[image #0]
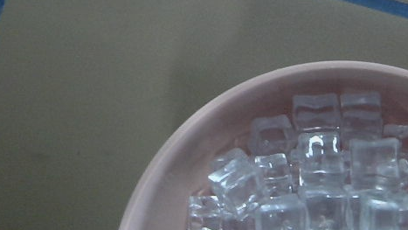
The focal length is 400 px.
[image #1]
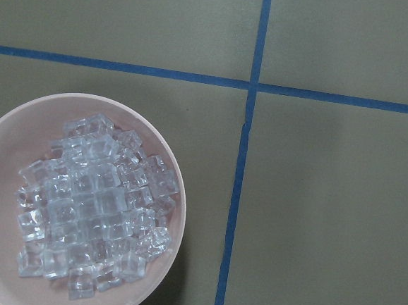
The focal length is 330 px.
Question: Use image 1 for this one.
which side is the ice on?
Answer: left

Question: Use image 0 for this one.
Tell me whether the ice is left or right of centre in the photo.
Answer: right

